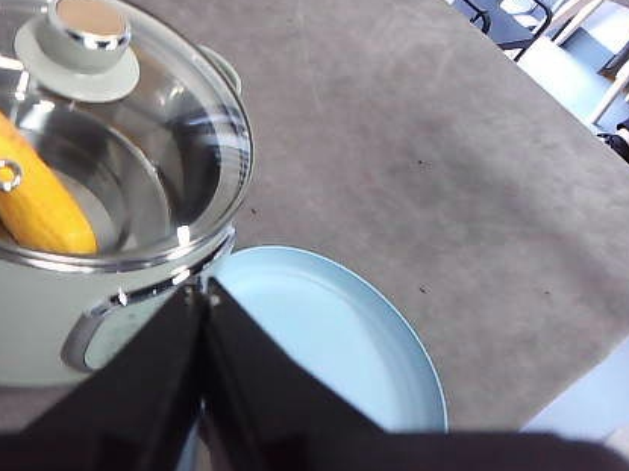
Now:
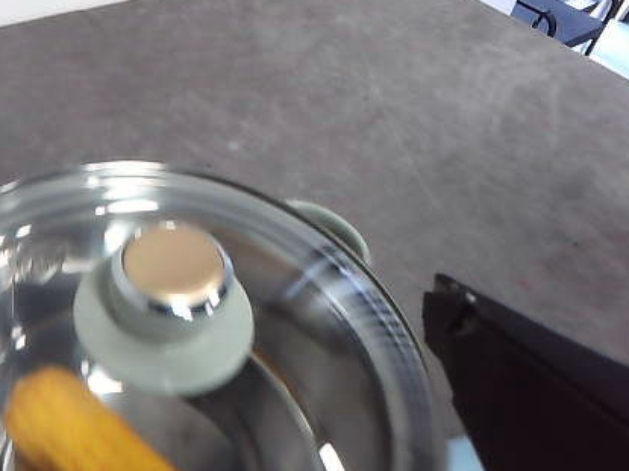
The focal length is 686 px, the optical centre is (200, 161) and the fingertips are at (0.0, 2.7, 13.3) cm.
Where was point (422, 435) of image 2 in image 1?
[234, 187]
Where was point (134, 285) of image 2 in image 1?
[61, 21]
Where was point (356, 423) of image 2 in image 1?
[194, 192]
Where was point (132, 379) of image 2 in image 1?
[48, 84]
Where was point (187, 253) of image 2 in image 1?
[101, 14]
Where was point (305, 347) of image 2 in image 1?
[173, 139]
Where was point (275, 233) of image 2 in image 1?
[169, 54]
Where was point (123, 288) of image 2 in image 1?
[53, 21]
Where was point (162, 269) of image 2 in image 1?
[82, 18]
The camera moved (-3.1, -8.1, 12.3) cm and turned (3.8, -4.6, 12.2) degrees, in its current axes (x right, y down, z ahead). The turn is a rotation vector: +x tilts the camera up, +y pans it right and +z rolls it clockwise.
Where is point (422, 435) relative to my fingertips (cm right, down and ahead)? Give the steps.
Same point in image 1: (234, 187)
Lens distortion: small
With the camera's turn undone = (234, 187) rotated by (-3.8, 4.6, -12.2) degrees = (299, 219)
Shift in y = 219 - 435 = -216 px
Pixels from centre = 219 - 161 = 58 px
Depth = (focal length * move down - pixels from centre * move ahead) / shift = (686 * (-8.1) - 58 * 12.3) / (-216) = (-5556.6 - 713.4) / (-216) = -6270 / (-216) = 29.0 cm
Right of the camera = (x - centre x) * depth / focal length = (422 - 200) * 29.0 / 686 = 9.4 cm
Down from the camera = (y - centre y) * depth / focal length = (435 - 161) * 29.0 / 686 = 11.6 cm
Offset = (right, down, depth) - fingertips = (9.4, 11.6, 29.0) - (0.0, 2.7, 13.3) = (9.4, 8.9, 15.7) cm
If I closed now, would that point be between the fingertips? no
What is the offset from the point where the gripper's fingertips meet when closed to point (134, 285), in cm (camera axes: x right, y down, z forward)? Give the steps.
Same point in image 1: (61, 21)
Lens distortion: small
With the camera's turn undone = (61, 21) rotated by (-3.8, 4.6, -12.2) degrees = (97, 95)
Shift in y = 95 - 285 = -190 px
Pixels from centre = 95 - 161 = -66 px
Depth = (focal length * move down - pixels from centre * move ahead) / shift = (686 * (-8.1) - (-66) * 12.3) / (-190) = (-5556.6 - (-811.8)) / (-190) = -4744.8 / (-190) = 25.0 cm
Right of the camera = (x - centre x) * depth / focal length = (134 - 200) * 25.0 / 686 = -2.4 cm
Down from the camera = (y - centre y) * depth / focal length = (285 - 161) * 25.0 / 686 = 4.5 cm
Offset = (right, down, depth) - fingertips = (-2.4, 4.5, 25.0) - (0.0, 2.7, 13.3) = (-2.4, 1.8, 11.7) cm
If I closed now, would that point be between the fingertips? no
